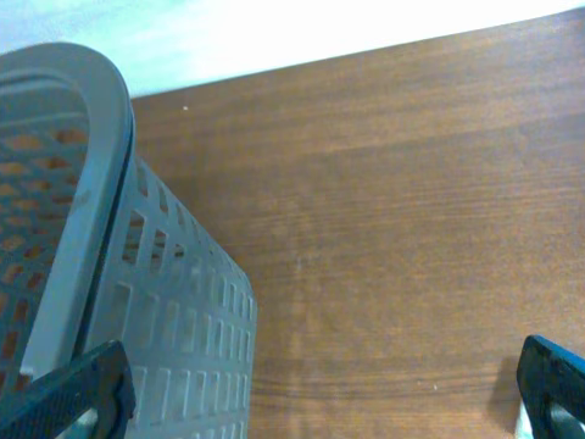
Prompt: Give me the side offset to the grey basket at x=79, y=261, measured from the fingertips. (Unit: meters) Roughly is fine.
Response: left 0.09 m

Prompt: Project the fingertip-to-grey basket at x=79, y=261 vector onto the approach axis: how long is it, in meters? Roughly is fine.
Response: around 0.05 m

